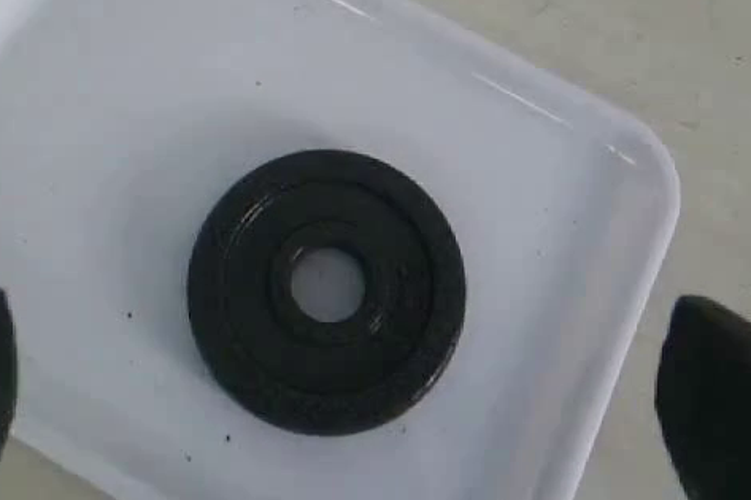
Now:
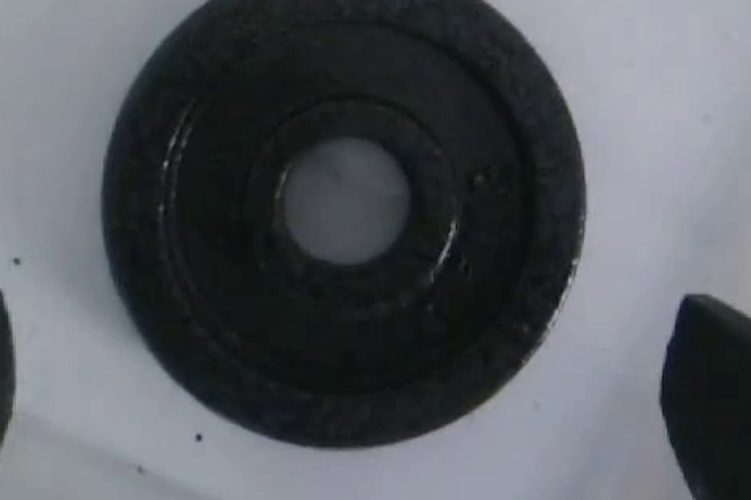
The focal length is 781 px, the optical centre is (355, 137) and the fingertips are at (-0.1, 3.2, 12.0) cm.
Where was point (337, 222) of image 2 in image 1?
[321, 299]
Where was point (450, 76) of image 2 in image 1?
[387, 212]
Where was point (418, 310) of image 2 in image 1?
[369, 345]
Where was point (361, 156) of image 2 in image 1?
[335, 260]
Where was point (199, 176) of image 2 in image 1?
[245, 260]
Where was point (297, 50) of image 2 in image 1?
[303, 193]
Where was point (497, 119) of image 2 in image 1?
[414, 236]
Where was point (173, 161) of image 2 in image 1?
[230, 250]
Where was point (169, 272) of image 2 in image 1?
[223, 315]
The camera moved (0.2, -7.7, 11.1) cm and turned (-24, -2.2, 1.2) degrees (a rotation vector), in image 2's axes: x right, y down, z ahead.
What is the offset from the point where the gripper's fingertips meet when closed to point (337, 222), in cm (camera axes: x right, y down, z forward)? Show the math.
Match in image 1: (321, 299)
Lens distortion: small
With the camera's turn undone = (321, 299) rotated by (24, 2.2, -1.2) degrees = (351, -33)
Parallax in y = -33 − 222 = -255 px
Pixels from centre = -33 − 137 = -170 px
Depth = (focal length × move down − pixels from centre × move ahead) / parallax = (781 × (-7.7) − (-170) × 11.1) / (-255) = (-6013.7 − (-1887)) / (-255) = -4126.7 / (-255) = 16.2 cm
Right of the camera = (x − centre x) × depth / focal length = (337 − 355) × 16.2 / 781 = -0.4 cm
Down from the camera = (y − centre y) × depth / focal length = (222 − 137) × 16.2 / 781 = 1.8 cm
Offset = (right, down, depth) − fingertips = (-0.4, 1.8, 16.2) − (-0.1, 3.2, 12.0) = (-0.3, -1.4, 4.2) cm
Between the fingers? no
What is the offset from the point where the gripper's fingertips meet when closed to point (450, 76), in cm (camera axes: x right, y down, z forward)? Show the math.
Match in image 1: (387, 212)
Lens distortion: small
With the camera's turn undone = (387, 212) rotated by (24, 2.2, -1.2) degrees = (418, -126)
Parallax in y = -126 − 76 = -202 px
Pixels from centre = -126 − 137 = -263 px
Depth = (focal length × move down − pixels from centre × move ahead) / parallax = (781 × (-7.7) − (-263) × 11.1) / (-202) = (-6013.7 − (-2919.3)) / (-202) = -3094.4 / (-202) = 15.3 cm
Right of the camera = (x − centre x) × depth / focal length = (450 − 355) × 15.3 / 781 = 1.9 cm
Down from the camera = (y − centre y) × depth / focal length = (76 − 137) × 15.3 / 781 = -1.2 cm
Offset = (right, down, depth) − fingertips = (1.9, -1.2, 15.3) − (-0.1, 3.2, 12.0) = (2.0, -4.4, 3.3) cm
Between the fingers? no
